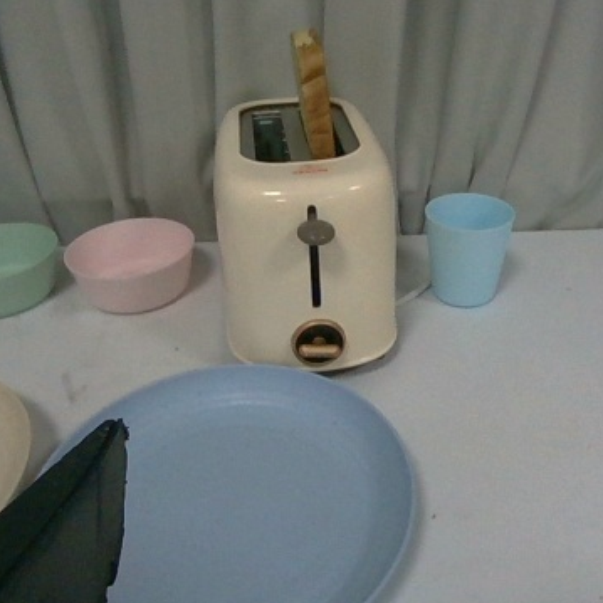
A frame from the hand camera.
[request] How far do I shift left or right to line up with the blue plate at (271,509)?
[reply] Close to 0.037 meters to the left.
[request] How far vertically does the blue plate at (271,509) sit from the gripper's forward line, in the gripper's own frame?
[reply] Nudge it 0.255 meters down.
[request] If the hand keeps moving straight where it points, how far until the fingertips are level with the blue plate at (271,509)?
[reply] Close to 0.201 meters.
